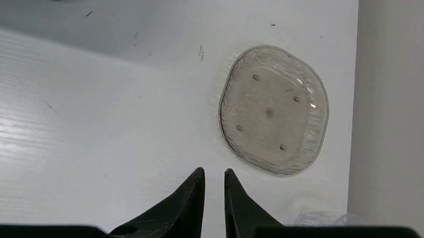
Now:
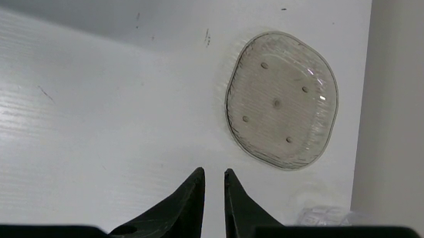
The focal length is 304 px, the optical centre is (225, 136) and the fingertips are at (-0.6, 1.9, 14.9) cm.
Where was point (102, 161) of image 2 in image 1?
[103, 169]
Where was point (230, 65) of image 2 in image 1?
[223, 77]
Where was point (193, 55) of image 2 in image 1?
[187, 69]
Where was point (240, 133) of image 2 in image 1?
[234, 142]
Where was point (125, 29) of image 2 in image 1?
[124, 47]
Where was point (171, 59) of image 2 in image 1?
[167, 73]
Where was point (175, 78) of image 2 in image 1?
[171, 90]
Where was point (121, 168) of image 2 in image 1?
[121, 175]
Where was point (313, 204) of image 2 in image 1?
[309, 209]
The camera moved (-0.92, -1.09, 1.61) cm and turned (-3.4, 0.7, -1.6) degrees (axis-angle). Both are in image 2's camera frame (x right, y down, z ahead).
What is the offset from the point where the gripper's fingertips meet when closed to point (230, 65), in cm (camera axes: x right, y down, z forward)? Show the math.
In image 1: (223, 77)
Lens distortion: small
Without the rotation = (223, 77) rotated by (3.4, -0.7, 1.6) degrees = (221, 58)
Parallax in x = 221 − 230 = -9 px, too small to triangulate
Depth by eye ≈ 32.2 cm
Right of the camera = (x − centre x) × depth ÷ focal length = (230 − 225) × 32.2 ÷ 304 = 0.5 cm
Down from the camera = (y − centre y) × depth ÷ focal length = (65 − 136) × 32.2 ÷ 304 = -7.5 cm
From the fingertips = (right, down, depth) − fingertips = (0.5, -7.5, 32.2) − (-0.6, 1.9, 14.9) = (1.1, -9.4, 17.3) cm
Between the fingers? no
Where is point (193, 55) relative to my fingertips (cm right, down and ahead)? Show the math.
In image 1: (187, 69)
Lens distortion: small
Without the rotation = (187, 69) rotated by (3.4, -0.7, 1.6) degrees = (185, 49)
Parallax in x = 185 − 193 = -8 px, too small to triangulate
Depth by eye ≈ 30.4 cm
Right of the camera = (x − centre x) × depth ÷ focal length = (193 − 225) × 30.4 ÷ 304 = -3.2 cm
Down from the camera = (y − centre y) × depth ÷ focal length = (55 − 136) × 30.4 ÷ 304 = -8.1 cm
From the fingertips = (right, down, depth) − fingertips = (-3.2, -8.1, 30.4) − (-0.6, 1.9, 14.9) = (-2.6, -10.0, 15.5) cm
Between the fingers? no
